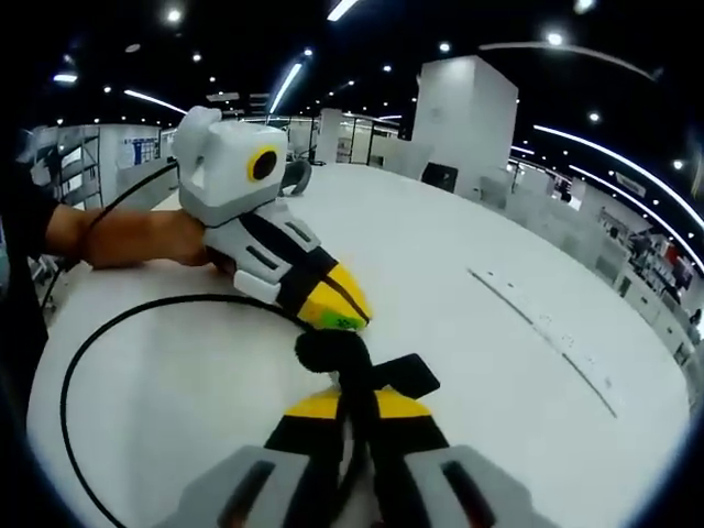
Has the spot at (495, 374) got more than 11 centimeters of space between it and the camera? Yes or no?
yes
How distant is the point at (517, 207) from the spot at (495, 374)? Tell me briefly.
Roughly 228.6 centimeters.
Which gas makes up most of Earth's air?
Nitrogen
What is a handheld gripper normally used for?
It is used for grasping and moving objects.
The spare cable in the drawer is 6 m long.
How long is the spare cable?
6 m
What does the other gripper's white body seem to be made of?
It seems to be made of hard plastic.
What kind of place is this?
A large indoor workspace
